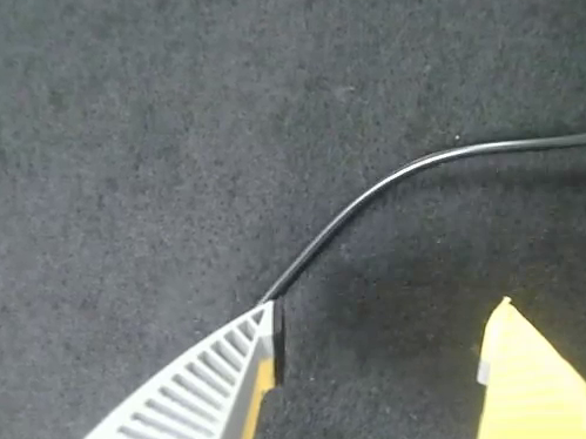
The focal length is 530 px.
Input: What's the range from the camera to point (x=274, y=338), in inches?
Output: 4.4 inches.
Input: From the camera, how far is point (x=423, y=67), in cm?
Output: It's roughly 13.0 centimetres from the lens.
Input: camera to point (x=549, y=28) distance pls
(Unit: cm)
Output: 12.7 centimetres or so.
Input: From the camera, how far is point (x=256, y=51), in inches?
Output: Close to 5.2 inches.
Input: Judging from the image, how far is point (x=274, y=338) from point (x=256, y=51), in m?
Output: 0.070 metres
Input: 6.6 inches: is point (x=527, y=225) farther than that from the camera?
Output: nope
